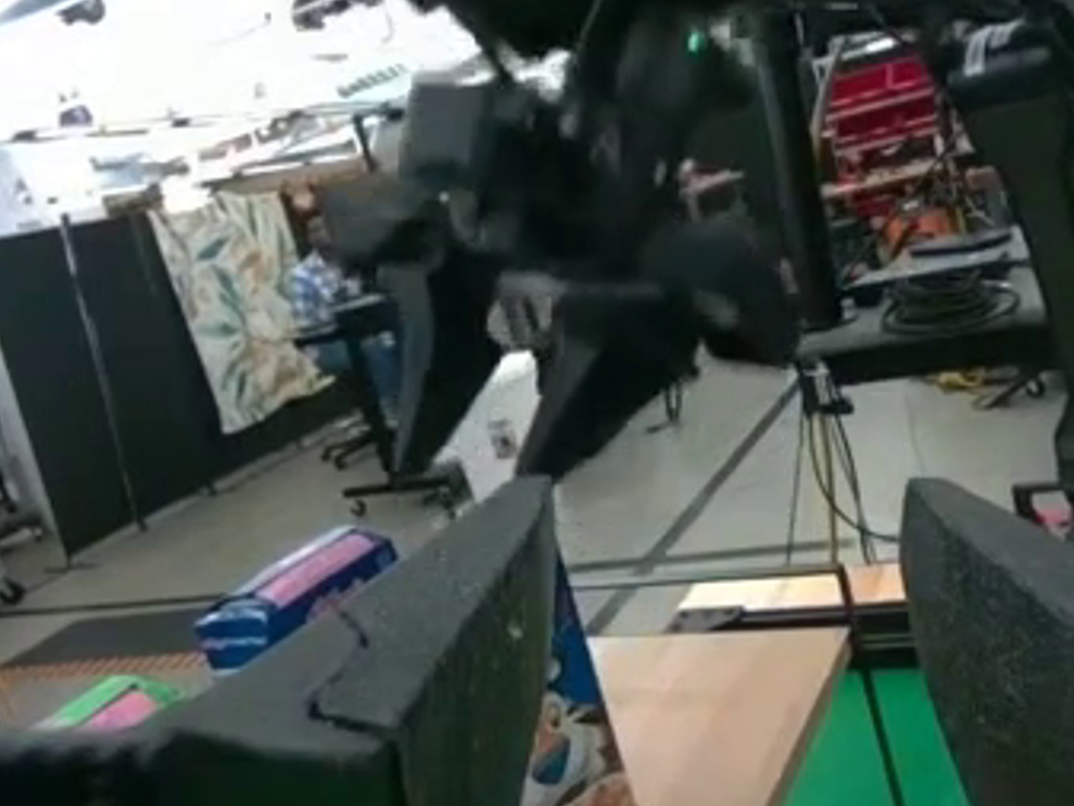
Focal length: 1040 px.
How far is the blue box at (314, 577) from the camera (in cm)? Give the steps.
True size ≈ 7.9 cm
Edge pixels: (200, 652), (379, 535)
Size in the image = √((379 − 200)² + (652 − 535)²) = 214 px
Depth = focal length × true size ÷ size in the image = 1040 × 7.9 ÷ 214 = 38.4 cm
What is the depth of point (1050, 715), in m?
0.075
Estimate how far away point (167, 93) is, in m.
5.321
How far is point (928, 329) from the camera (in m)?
1.126
